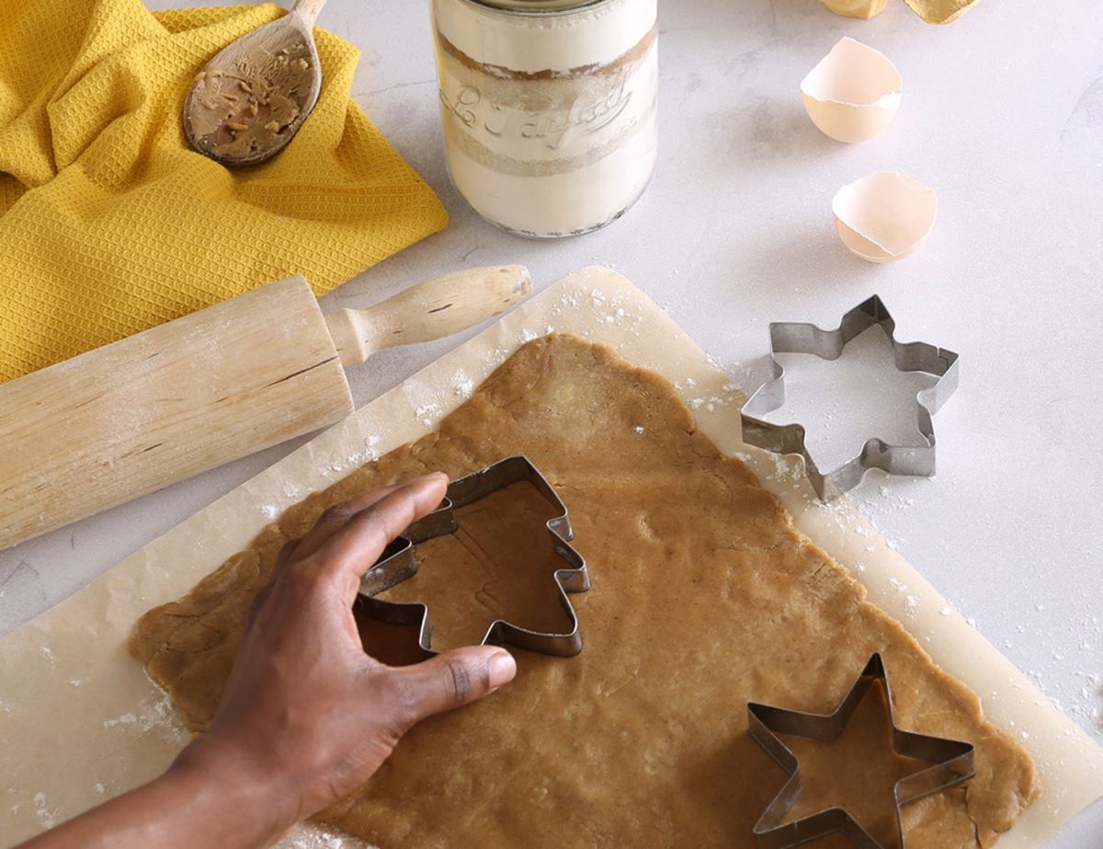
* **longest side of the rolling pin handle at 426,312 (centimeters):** 8
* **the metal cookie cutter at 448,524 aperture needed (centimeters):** 8
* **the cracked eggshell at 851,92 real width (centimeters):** 4
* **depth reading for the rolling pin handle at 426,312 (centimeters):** 78
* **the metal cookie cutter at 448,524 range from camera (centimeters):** 74
